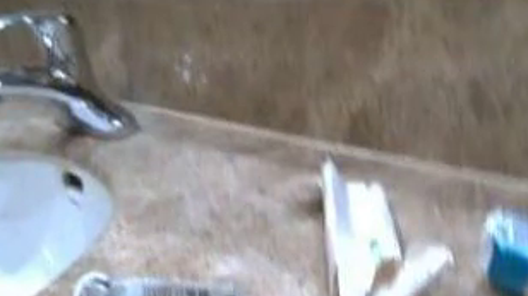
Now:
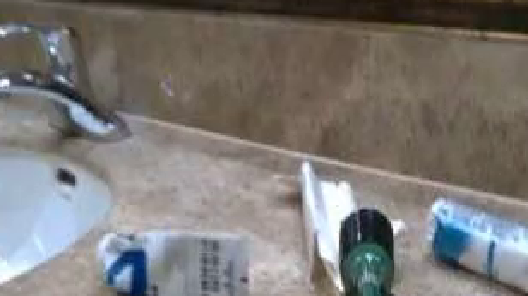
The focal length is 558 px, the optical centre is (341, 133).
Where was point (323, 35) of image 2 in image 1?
[346, 3]
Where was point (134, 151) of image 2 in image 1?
[140, 151]
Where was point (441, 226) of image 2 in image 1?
[499, 252]
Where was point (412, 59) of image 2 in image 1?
[455, 27]
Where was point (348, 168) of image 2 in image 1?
[382, 162]
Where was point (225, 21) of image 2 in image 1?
out of view
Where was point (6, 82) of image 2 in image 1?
out of view
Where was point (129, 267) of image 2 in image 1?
out of view
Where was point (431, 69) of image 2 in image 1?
[480, 38]
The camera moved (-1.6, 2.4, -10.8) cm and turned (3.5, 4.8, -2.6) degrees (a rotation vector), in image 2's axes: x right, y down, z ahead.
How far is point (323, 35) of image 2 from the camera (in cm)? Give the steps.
In image 1: (346, 3)
Lens distortion: small, but non-square pixels can throw off triangulation
Depth by eye ≈ 65.1 cm
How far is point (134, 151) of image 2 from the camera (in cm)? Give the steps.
In image 1: (140, 151)
Lens distortion: small
With the camera's turn undone = (140, 151) rotated by (-3.5, -4.8, 2.6) degrees = (83, 176)
Parallax in x = 83 − 134 = -51 px
Pixels from centre = 83 − 341 = -258 px
Depth = (focal length × move right − pixels from centre × move ahead) / parallax = (558 × (-1.6) − (-258) × (-10.8)) / (-51) = (-892.8 − 2786.4) / (-51) = -3679.2 / (-51) = 72.1 cm
